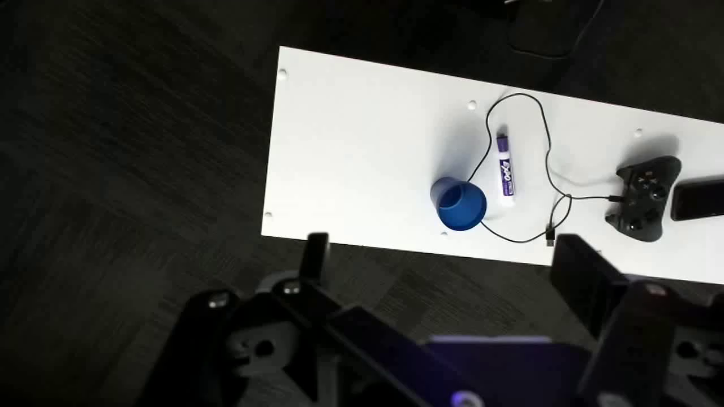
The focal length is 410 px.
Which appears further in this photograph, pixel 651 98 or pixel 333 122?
pixel 651 98

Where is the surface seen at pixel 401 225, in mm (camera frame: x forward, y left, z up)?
(706, -63, -36)

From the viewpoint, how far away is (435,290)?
1.512m

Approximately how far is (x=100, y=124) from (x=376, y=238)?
98.6cm

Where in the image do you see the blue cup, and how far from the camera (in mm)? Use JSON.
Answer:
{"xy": [465, 213], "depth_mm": 633}

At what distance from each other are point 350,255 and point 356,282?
10.6 centimetres

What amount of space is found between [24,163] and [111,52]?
1.395 feet

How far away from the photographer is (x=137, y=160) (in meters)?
1.252

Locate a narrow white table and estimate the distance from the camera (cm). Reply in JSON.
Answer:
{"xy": [350, 142], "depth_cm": 66.3}

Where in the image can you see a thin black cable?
(548, 147)

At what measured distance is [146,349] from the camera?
1.413m

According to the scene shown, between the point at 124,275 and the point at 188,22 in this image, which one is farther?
the point at 124,275

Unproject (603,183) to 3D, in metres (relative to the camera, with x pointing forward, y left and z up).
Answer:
(0.721, -0.415, 0.036)

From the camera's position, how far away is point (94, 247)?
1.309 m

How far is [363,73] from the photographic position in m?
0.636

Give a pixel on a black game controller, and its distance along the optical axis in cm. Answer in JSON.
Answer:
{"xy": [648, 198], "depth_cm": 69.5}

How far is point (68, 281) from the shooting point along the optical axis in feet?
4.357

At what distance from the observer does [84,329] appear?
137.4 centimetres

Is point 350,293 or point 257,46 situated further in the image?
point 350,293

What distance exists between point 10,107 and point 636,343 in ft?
5.100

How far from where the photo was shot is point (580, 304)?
0.140 metres
